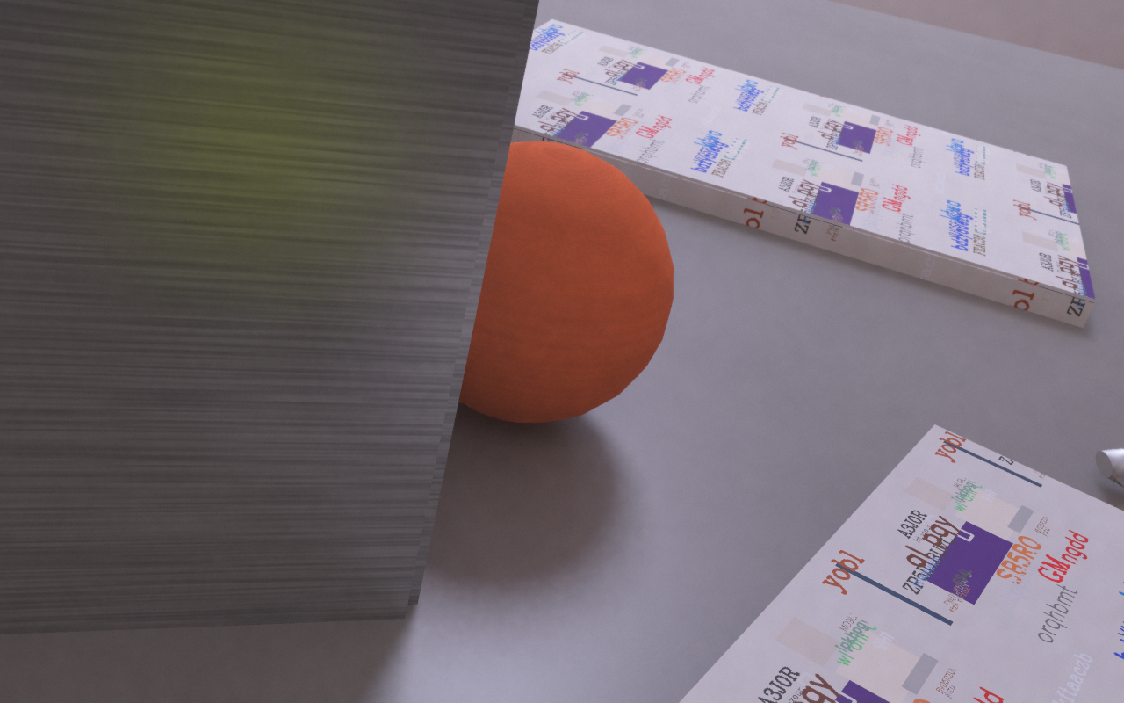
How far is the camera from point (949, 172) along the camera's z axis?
472mm

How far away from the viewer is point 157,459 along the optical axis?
18.3 centimetres

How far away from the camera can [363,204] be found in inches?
6.83

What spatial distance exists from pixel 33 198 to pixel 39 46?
0.063 ft

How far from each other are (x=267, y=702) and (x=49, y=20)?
9.8cm

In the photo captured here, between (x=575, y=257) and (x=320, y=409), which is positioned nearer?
(x=320, y=409)

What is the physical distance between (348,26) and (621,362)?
106mm

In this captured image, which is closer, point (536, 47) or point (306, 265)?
point (306, 265)

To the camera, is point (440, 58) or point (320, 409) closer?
point (440, 58)

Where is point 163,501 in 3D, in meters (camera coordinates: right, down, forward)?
(-0.057, 0.021, 0.187)

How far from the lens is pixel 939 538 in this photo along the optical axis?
0.730ft

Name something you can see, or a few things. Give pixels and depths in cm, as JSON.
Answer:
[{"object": "book", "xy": [813, 169], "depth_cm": 44.1}]

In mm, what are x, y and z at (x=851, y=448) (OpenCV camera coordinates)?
(65, 22, 294)

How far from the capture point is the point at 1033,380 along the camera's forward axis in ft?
1.14

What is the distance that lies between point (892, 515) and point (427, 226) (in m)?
0.10

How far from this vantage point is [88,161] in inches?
6.29

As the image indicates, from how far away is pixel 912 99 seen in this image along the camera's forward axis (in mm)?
598

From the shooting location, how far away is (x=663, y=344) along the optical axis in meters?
0.32
